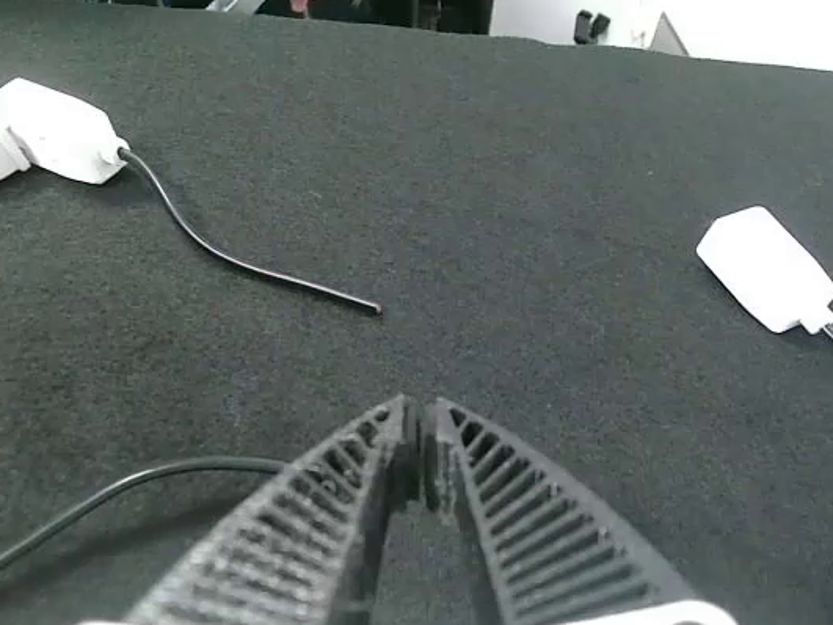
In this picture, how far from the camera is the white socket located at (767, 270)? Roughly is fine.
Close to 27 cm.
How wide is the white socket located at (767, 270) from the gripper's point of view? Roughly is fine.
I'd put it at 3 cm.
How long is the white socket located at (767, 270) at its longest point? Roughly is fine.
Maybe 6 cm.
